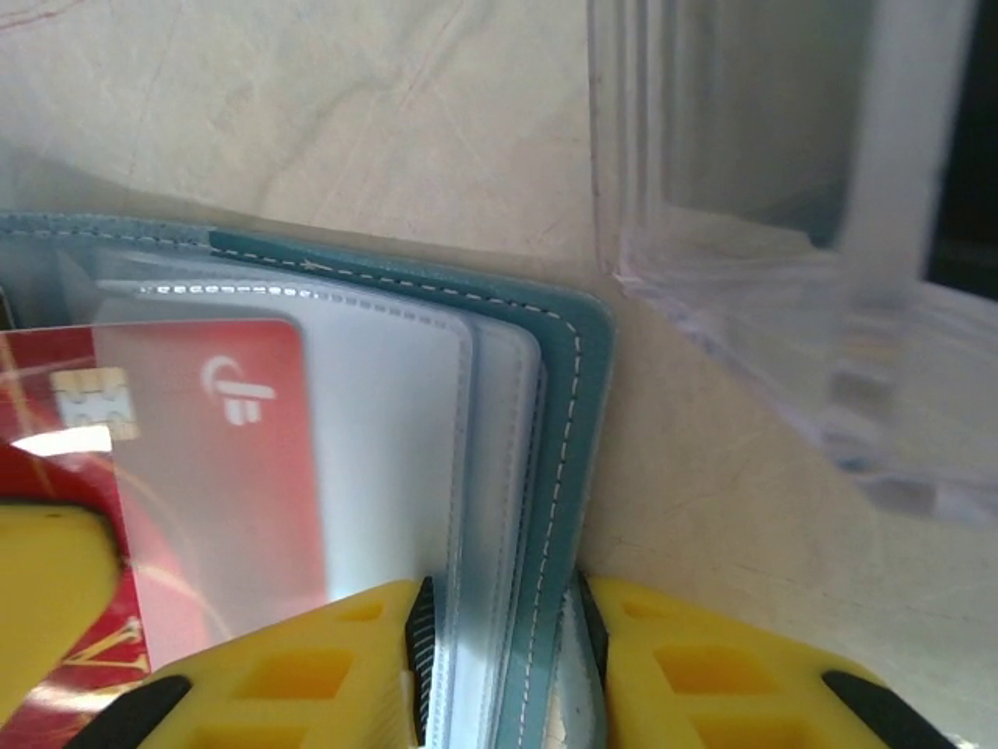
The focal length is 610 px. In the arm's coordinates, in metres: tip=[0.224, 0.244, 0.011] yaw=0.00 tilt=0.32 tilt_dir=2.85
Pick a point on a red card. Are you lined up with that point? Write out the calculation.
Red card: pixel (211, 468)
Spot straight below the gripper: (501, 607)
Gap right in the image: about -0.043 m
Gap up in the image: about 0.021 m
Image right, in the arm's axes = (cos(yaw), sin(yaw)) = (cos(0.00), sin(0.00)) = (1.000, 0.000)
Image up, in the arm's axes = (-sin(yaw), cos(yaw)) = (0.000, 1.000)
Move = gap right * image right + gap up * image up = -0.043 * (1.000, 0.000) + 0.021 * (0.000, 1.000) = (-0.043, 0.021) m
Goal = tip + move = (0.224, 0.244) + (-0.043, 0.021) = (0.181, 0.265) m
Distance to move = sqrt((-0.043)^2 + 0.021^2) = 0.048 m
Lined up (within 0.02 m)? 0.048 >= 0.02, so no
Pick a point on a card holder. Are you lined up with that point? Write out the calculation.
Card holder: pixel (554, 468)
Spot straight below the gripper: (501, 607)
Gap right in the image: about 0.008 m
Gap up in the image: about 0.027 m
Image right, in the arm's axes = (cos(yaw), sin(yaw)) = (cos(0.00), sin(0.00)) = (1.000, 0.000)
Image up, in the arm's axes = (-sin(yaw), cos(yaw)) = (0.000, 1.000)
Move = gap right * image right + gap up * image up = 0.008 * (1.000, 0.000) + 0.027 * (0.000, 1.000) = (0.008, 0.027) m
Goal = tip + move = (0.224, 0.244) + (0.008, 0.027) = (0.232, 0.271) m
Distance to move = sqrt(0.008^2 + 0.027^2) = 0.028 m
Lined up (within 0.02 m)? 0.028 >= 0.02, so no
